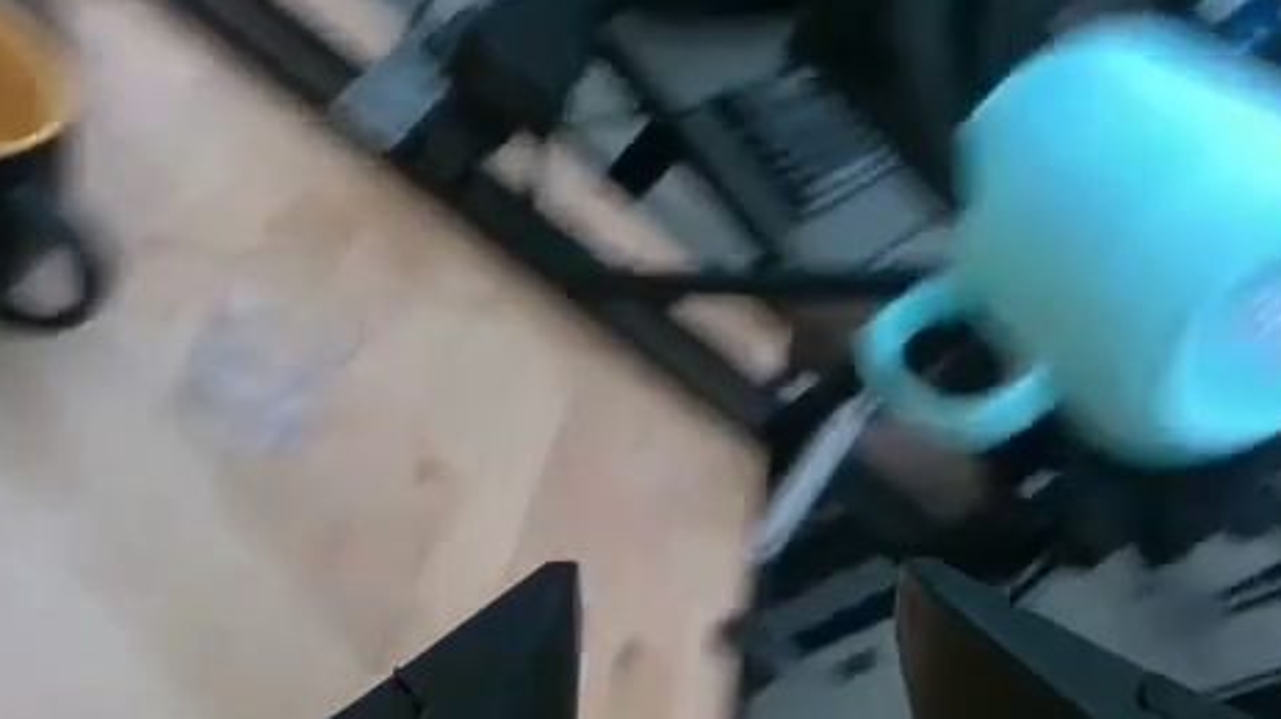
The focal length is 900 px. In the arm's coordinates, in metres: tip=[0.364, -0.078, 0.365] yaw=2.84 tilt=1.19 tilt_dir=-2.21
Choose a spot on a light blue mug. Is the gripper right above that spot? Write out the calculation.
Light blue mug: pixel (1196, 236)
Spot straight below the gripper: below the image
Offset right in the image ≈ 0.101 m
Offset up in the image ≈ 0.112 m
Image right, in the arm's axes = (cos(yaw), sin(yaw)) = (cos(2.84), sin(2.84)) = (-0.955, 0.297)
Image up, in the arm's axes = (-sin(yaw), cos(yaw)) = (-0.297, -0.955)
Move = offset right × image right + offset up × image up = 0.101 × (-0.955, 0.297) + 0.112 × (-0.297, -0.955) = (-0.130, -0.077) m
Goal = tip + move = (0.364, -0.078) + (-0.130, -0.077) = (0.234, -0.155) m
Length of the move = √((-0.130)² + (-0.077)²) = 0.151 m
Lined up (within 0.02 m)? 0.151 ≥ 0.02, so no
